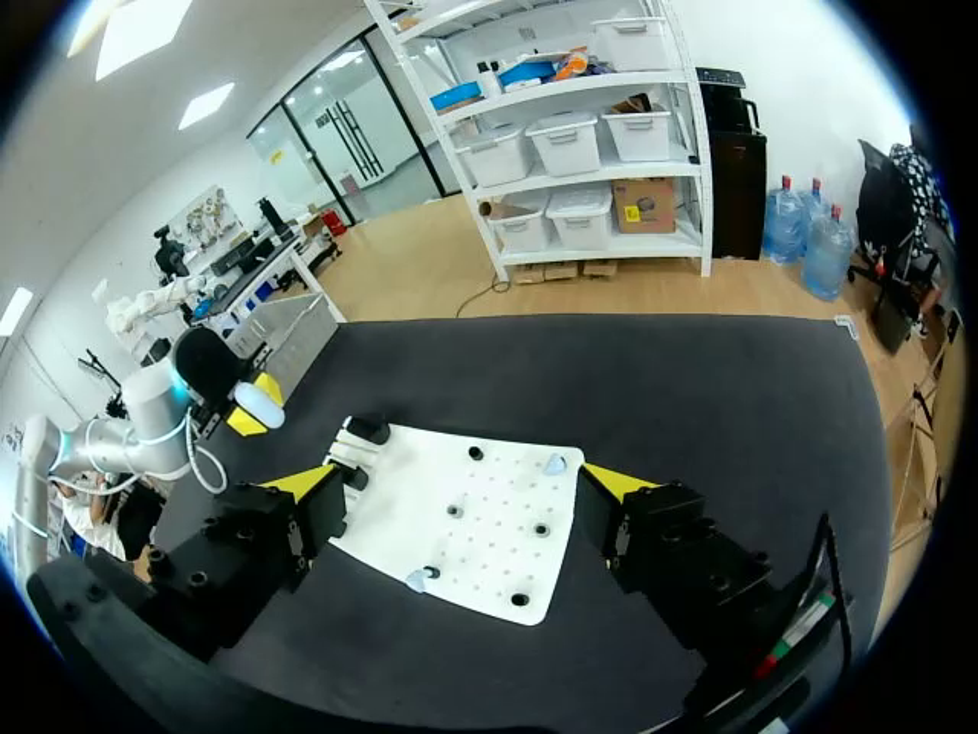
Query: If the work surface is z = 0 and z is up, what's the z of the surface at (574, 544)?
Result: Relative to the work surface, the height of the surface at (574, 544) is 0.0 cm.
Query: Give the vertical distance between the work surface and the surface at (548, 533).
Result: Measured up from the work surface, the surface at (548, 533) is at 1.5 cm.
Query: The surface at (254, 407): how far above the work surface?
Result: The surface at (254, 407) is 15.4 cm above the work surface.
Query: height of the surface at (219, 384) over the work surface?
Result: Relative to the work surface, the height of the surface at (219, 384) is 16.4 cm.
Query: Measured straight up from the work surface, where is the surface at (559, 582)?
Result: Measured up from the work surface, the surface at (559, 582) is at 0.0 cm.
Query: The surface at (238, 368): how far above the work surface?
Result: Measured up from the work surface, the surface at (238, 368) is at 15.7 cm.
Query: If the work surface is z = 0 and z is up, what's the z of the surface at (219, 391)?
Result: Measured up from the work surface, the surface at (219, 391) is at 16.0 cm.
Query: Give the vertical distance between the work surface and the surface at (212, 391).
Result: Measured up from the work surface, the surface at (212, 391) is at 16.6 cm.
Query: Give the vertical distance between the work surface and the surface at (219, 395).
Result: The surface at (219, 395) is 15.8 cm above the work surface.
